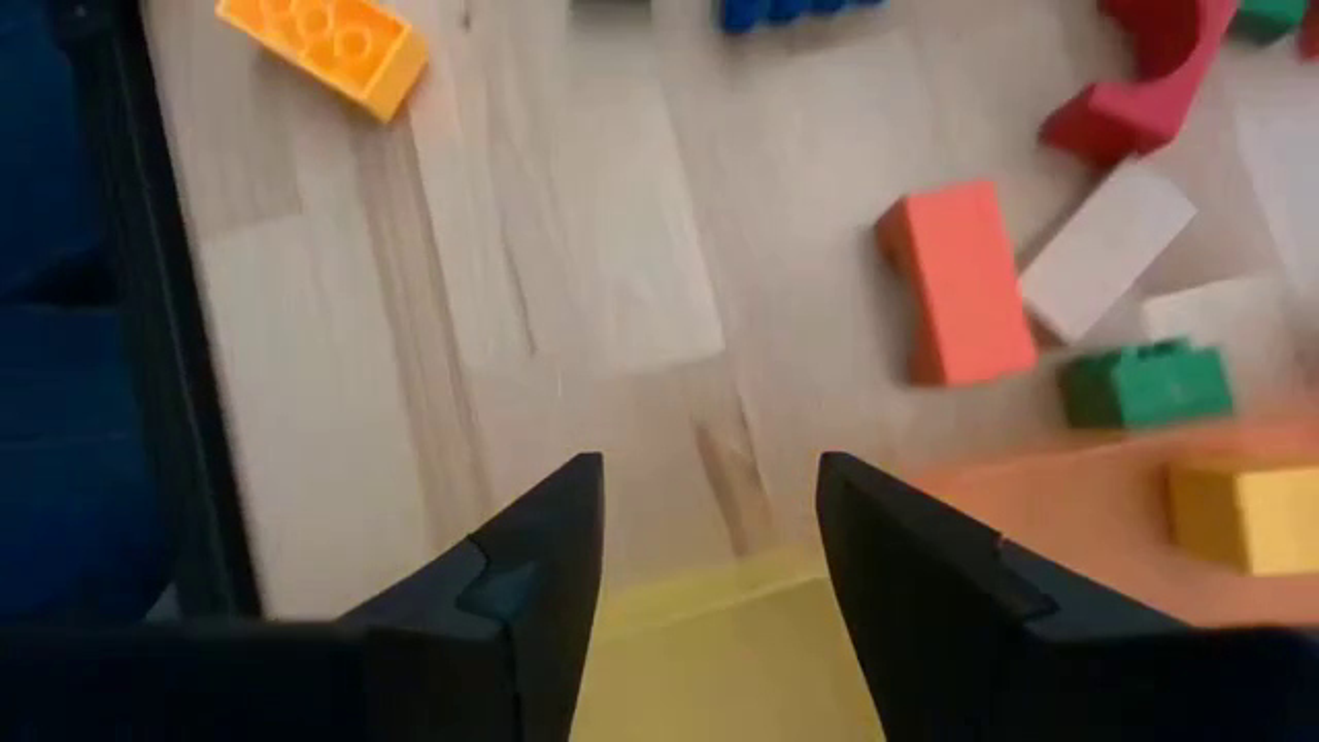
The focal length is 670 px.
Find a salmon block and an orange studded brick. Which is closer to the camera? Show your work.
Salmon block: at (963, 277), depth ≈ 20.6 cm
Orange studded brick: at (322, 48), depth ≈ 23.0 cm
Depths: 20.6 < 23.0
Answer: salmon block
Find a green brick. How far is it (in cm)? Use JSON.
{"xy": [1148, 386], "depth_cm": 19.9}
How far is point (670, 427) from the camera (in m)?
0.24
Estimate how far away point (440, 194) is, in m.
0.25
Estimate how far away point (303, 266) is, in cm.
25.1
